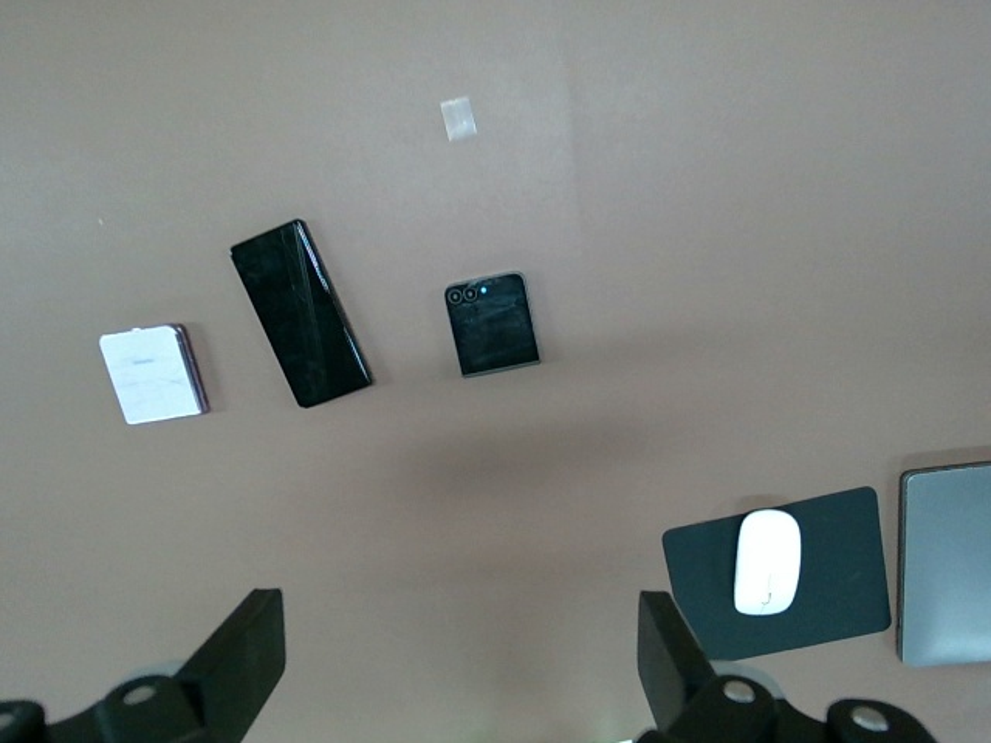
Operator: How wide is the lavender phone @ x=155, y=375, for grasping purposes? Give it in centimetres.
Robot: 8.0 cm
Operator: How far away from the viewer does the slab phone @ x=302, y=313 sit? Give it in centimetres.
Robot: 53.5 cm
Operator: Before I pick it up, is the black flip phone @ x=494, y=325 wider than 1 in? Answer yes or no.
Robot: Yes
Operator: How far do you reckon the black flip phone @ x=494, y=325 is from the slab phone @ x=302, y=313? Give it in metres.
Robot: 0.172 m
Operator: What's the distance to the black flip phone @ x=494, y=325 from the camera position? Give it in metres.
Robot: 0.534 m
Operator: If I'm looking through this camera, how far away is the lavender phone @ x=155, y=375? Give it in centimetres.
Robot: 54.4 cm
